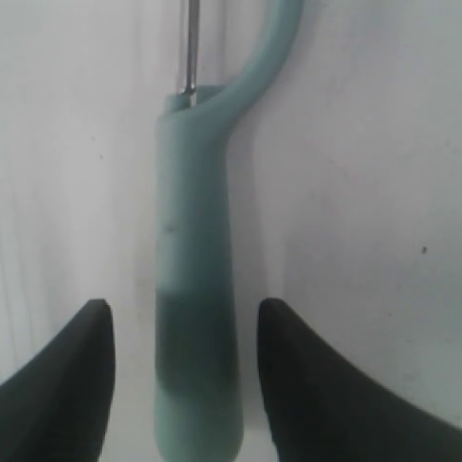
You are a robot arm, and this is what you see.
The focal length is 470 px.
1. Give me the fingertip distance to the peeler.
Looks like 0.7 inches.
